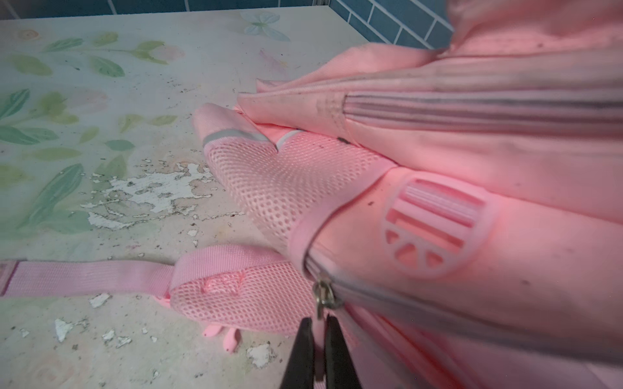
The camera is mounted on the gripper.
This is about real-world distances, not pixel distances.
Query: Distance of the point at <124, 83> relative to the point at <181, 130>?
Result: Roughly 10.8 cm
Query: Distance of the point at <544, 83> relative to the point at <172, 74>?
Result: Roughly 40.0 cm
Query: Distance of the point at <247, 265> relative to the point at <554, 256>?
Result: Roughly 18.9 cm
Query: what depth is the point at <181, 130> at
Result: Roughly 27.1 cm
